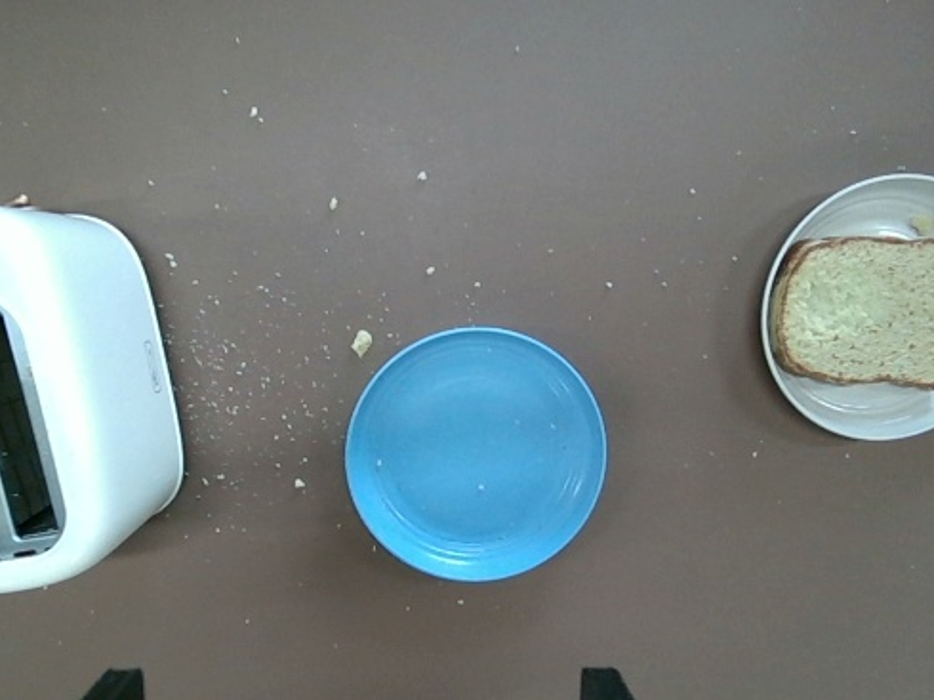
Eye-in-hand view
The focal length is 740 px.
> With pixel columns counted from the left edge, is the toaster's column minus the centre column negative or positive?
negative
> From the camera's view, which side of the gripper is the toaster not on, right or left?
right
